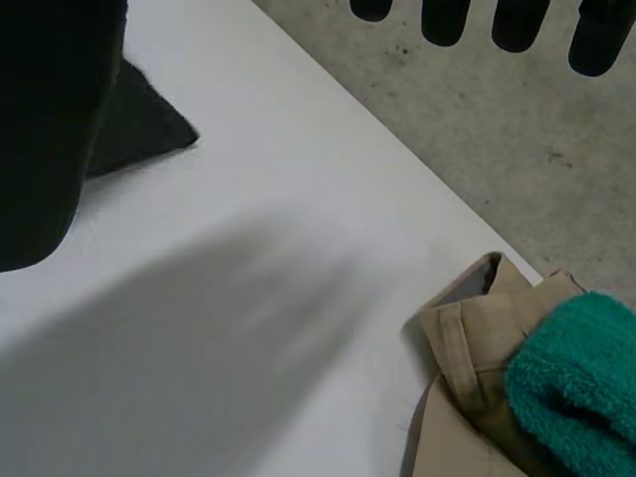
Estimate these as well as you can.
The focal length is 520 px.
is the dark garment at pixel (149,127) further away than 22 inches from cam -> no
is the beige garment at pixel (472,444) further away than 20 inches from cam -> no
is point (268,412) further away than 4 inches from cam -> yes
is point (314,351) further away than 5.6 inches from cam -> yes
is point (106,410) further away than 20 inches from cam -> no
is point (25,297) further away than 10 inches from cam -> no
Which of point (516,235) or point (432,227) is the shorter distance from the camera? -> point (432,227)
Depth estimate for point (268,204), please. Use inches. -> 12.8
